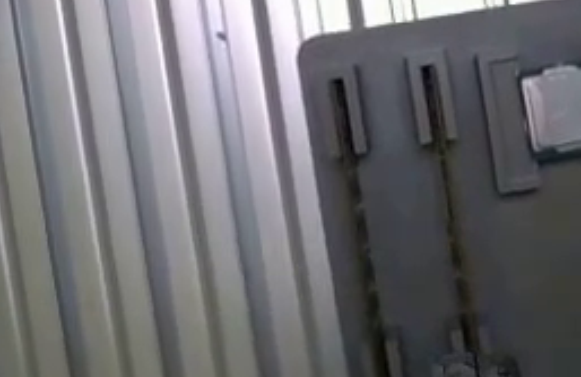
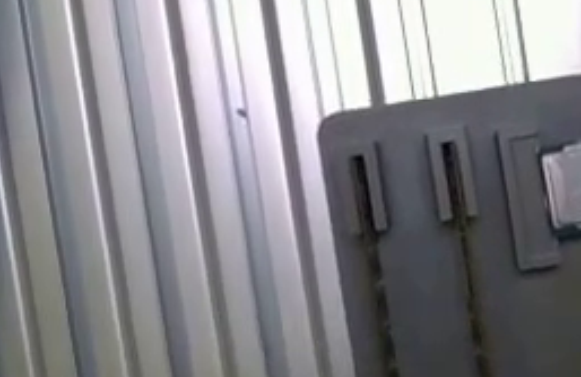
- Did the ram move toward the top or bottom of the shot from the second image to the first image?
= top
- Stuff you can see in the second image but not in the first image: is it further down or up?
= up
